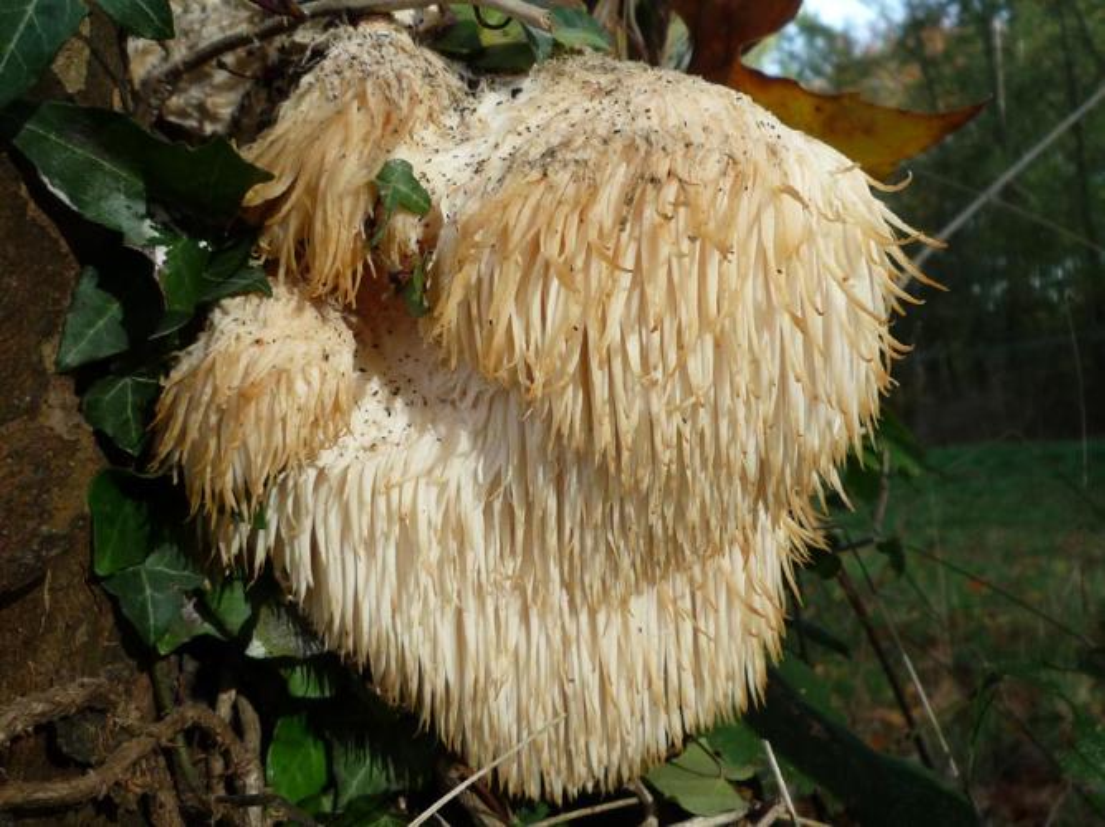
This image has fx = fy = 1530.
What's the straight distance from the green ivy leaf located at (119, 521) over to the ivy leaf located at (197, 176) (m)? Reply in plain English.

The distance is about 0.117 m.

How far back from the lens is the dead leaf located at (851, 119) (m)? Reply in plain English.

It's roughly 0.566 m from the lens.

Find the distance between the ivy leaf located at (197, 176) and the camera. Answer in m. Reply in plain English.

Estimated at 0.489 m.

